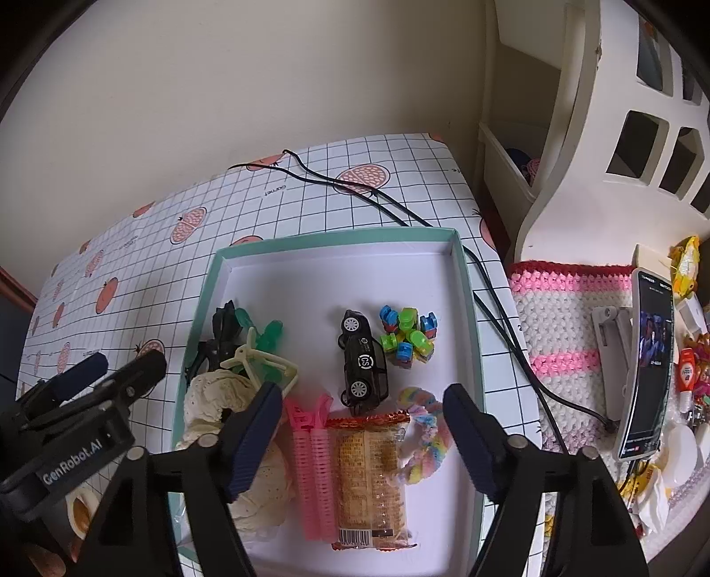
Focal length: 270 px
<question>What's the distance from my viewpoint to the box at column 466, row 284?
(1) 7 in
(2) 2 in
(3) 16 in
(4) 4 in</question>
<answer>1</answer>
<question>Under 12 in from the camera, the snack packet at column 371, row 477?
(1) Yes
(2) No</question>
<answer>1</answer>
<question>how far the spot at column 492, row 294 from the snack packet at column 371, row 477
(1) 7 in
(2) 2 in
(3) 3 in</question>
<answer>1</answer>
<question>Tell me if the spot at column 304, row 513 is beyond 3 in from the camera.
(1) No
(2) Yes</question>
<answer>2</answer>
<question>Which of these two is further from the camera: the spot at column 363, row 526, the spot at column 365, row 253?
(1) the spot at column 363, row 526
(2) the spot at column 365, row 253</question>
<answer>2</answer>
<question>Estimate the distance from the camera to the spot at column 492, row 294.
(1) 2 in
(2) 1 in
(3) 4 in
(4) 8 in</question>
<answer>4</answer>
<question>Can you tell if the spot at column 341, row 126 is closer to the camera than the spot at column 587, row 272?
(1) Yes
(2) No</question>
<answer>2</answer>
